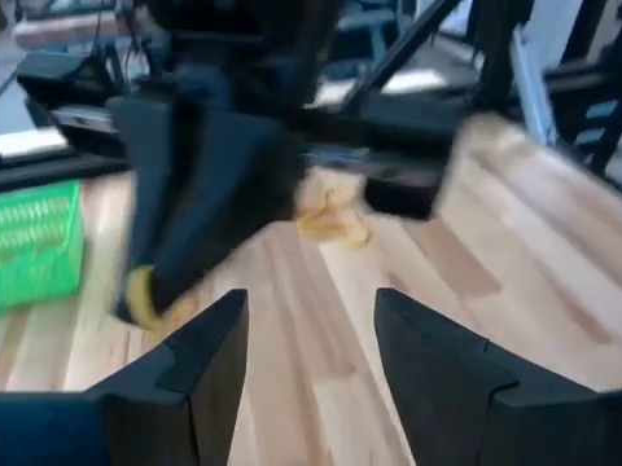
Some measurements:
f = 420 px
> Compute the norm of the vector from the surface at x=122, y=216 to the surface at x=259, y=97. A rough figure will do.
Somewhere around 35 cm.
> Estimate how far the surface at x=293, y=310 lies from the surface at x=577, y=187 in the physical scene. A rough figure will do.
They're about 34 cm apart.
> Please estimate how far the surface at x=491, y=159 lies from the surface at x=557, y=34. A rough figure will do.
Best guess: 248 cm.
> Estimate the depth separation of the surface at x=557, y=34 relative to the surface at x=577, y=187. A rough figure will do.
Just about 198 cm.
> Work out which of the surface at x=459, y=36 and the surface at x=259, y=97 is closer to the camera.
It's the surface at x=259, y=97.
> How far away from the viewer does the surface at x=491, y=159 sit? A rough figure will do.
Its depth is about 52 cm.
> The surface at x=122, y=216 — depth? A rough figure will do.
It's 45 cm away.
